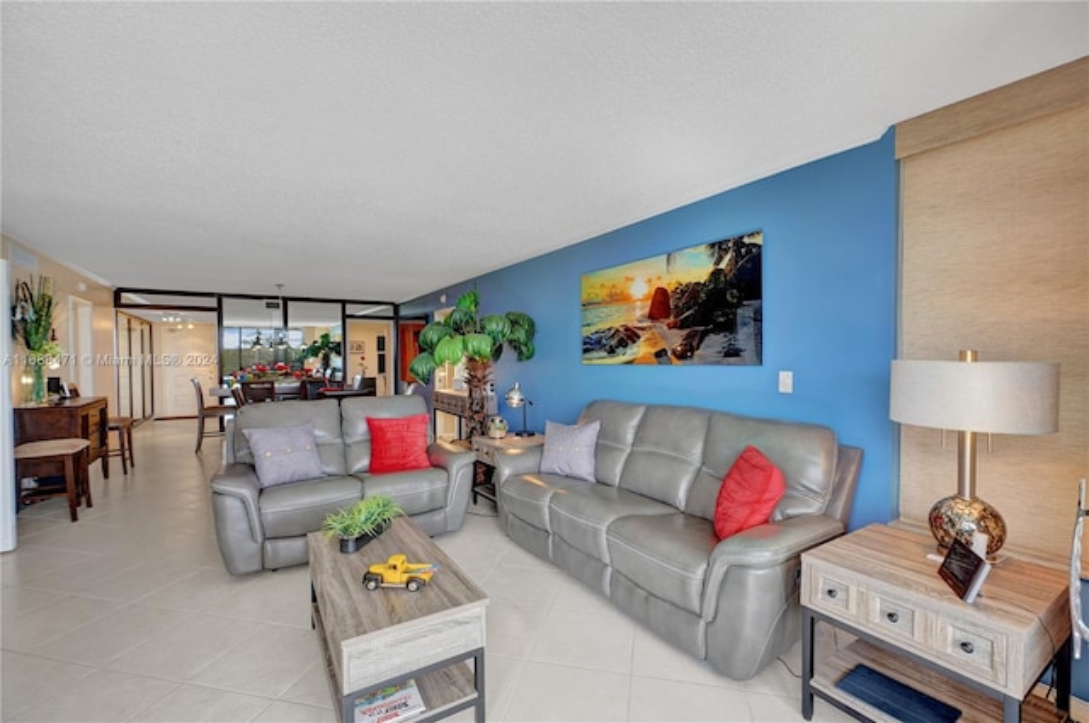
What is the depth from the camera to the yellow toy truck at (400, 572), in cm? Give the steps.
Edge pixels: (365, 571), (434, 573)
Actual span parallel to the image plane ≈ 27.1 cm
Span in the image = √((434 − 365)² + (573 − 571)²) = 69 px
Focal length ≈ 470 px
Distance = focal length × actual span / span in the image = 470 × 27.1 / 69 = 184.6 cm
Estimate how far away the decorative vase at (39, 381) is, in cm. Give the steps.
Edge pixels: (38, 360), (38, 403)
Actual span parallel to the image plane ≈ 39.4 cm
Span in the image = 403 − 360 = 43 px
Distance = focal length × actual span / span in the image = 470 × 39.4 / 43 = 430.7 cm
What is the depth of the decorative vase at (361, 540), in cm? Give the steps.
Edge pixels: (338, 545), (387, 528)
Actual span parallel to the image plane ≈ 23.9 cm
Span in the image = √((387 − 338)² + (545 − 528)²) = 52 px
Distance = focal length × actual span / span in the image = 470 × 23.9 / 52 = 216.0 cm
